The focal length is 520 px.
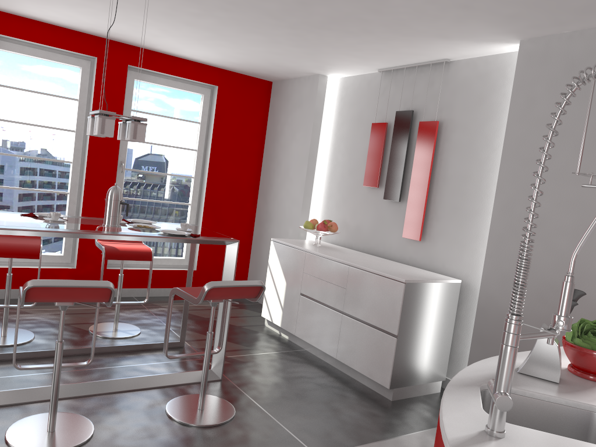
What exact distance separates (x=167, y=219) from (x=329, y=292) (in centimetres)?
239

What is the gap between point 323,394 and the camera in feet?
11.9

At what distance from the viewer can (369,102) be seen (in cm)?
503

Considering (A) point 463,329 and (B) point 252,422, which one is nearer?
(B) point 252,422

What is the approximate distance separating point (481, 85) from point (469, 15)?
35.8 inches

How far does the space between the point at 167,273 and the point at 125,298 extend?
1.75 ft

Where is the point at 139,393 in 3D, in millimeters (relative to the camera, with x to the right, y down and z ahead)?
(-1000, 1073, 3255)

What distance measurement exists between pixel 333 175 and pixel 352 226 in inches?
25.0

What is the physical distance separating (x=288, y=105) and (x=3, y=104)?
2834mm

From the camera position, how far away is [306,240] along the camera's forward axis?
529 cm

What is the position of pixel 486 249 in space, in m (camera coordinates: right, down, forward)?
(1.31, 0.18, 3.60)

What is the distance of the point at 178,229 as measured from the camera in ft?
11.8

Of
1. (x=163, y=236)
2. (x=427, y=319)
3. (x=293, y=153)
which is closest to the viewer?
(x=163, y=236)

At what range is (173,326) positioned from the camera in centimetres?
471

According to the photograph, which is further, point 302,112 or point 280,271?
point 302,112

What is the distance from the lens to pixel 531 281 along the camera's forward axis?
3.31 metres

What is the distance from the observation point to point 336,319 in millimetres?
4155

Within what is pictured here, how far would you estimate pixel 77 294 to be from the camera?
2.46 metres

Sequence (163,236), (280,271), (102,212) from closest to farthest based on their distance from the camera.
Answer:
(163,236) < (280,271) < (102,212)

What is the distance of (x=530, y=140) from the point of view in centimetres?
338

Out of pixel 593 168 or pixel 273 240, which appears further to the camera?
pixel 273 240

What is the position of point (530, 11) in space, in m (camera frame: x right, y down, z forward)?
(1.35, -1.22, 2.99)

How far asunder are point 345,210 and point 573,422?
369 cm
